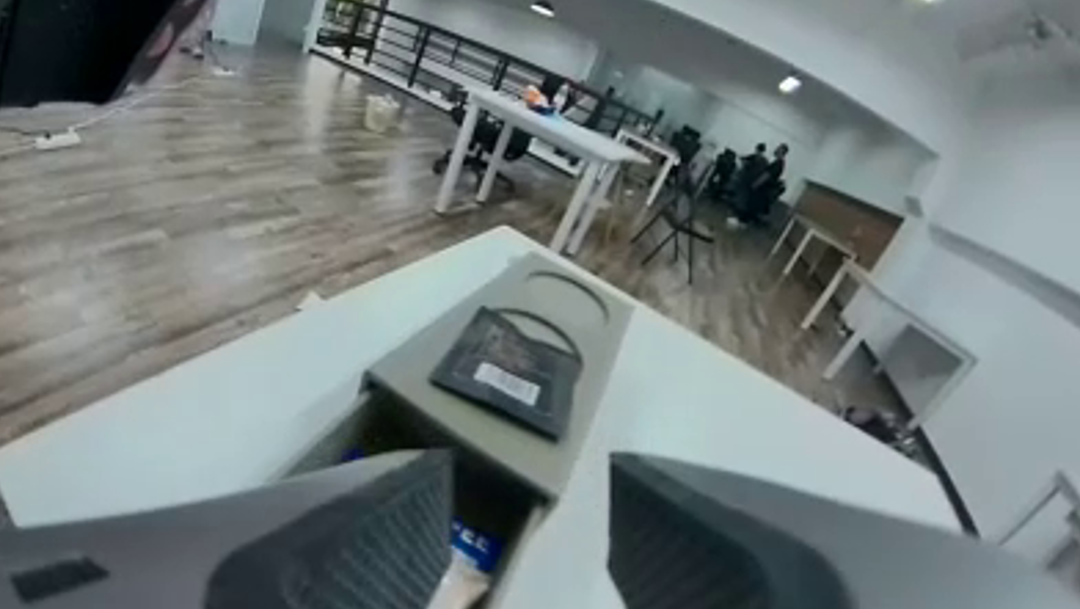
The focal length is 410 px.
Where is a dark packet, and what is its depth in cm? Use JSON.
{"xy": [513, 359], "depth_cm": 24.3}
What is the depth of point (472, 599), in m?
0.147
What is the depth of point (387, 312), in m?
0.338
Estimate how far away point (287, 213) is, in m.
1.729
